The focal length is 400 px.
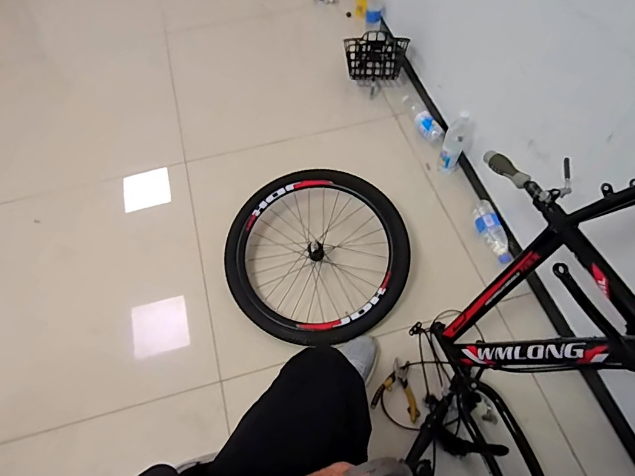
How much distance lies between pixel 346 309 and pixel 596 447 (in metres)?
0.673

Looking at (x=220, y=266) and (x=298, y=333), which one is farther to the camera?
(x=220, y=266)

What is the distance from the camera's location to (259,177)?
1.435 m

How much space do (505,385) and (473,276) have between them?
305 millimetres

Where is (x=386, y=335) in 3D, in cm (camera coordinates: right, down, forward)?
(18.9, 26.9, 108.1)

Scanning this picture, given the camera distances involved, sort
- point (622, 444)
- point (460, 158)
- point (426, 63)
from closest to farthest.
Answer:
point (622, 444) < point (460, 158) < point (426, 63)

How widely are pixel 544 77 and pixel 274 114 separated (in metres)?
1.241

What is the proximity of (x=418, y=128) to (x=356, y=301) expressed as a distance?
0.706m

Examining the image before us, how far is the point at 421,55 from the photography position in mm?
1509

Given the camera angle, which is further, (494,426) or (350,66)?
(350,66)

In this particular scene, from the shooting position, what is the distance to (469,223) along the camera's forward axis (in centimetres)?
124.2

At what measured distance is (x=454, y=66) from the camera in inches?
52.11

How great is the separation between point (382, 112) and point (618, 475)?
130.4 centimetres

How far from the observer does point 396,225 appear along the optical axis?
1.153 metres

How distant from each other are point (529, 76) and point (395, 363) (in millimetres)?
792

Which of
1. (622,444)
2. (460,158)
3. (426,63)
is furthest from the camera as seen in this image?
(426,63)

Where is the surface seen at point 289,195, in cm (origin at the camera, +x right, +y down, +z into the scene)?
(-8.7, -12.9, 125.3)

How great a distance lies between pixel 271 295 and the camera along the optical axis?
1137 mm

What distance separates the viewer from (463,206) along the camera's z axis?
1286mm

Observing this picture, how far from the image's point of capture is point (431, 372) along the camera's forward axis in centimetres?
100.5

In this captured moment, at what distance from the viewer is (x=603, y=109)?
81.4 centimetres

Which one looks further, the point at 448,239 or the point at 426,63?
the point at 426,63

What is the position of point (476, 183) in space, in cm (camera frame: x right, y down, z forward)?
(51.5, -17.5, 130.3)
